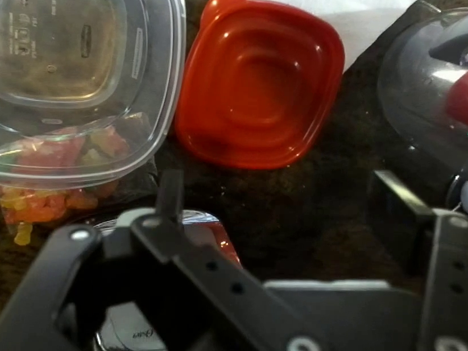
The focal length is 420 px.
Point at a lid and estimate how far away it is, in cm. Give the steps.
Pixel: (265, 62)
Endpoints: (240, 167), (279, 4)
Size in pixels = √((279 − 240)² + (167 − 4)²) = 168 px
True size ≈ 15.6 cm
Depth = focal length × true size ÷ size in pixels = 420 × 15.6 ÷ 168 = 39.0 cm
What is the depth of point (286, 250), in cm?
50.0
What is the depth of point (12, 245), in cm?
38.2
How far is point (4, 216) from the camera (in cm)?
35.0
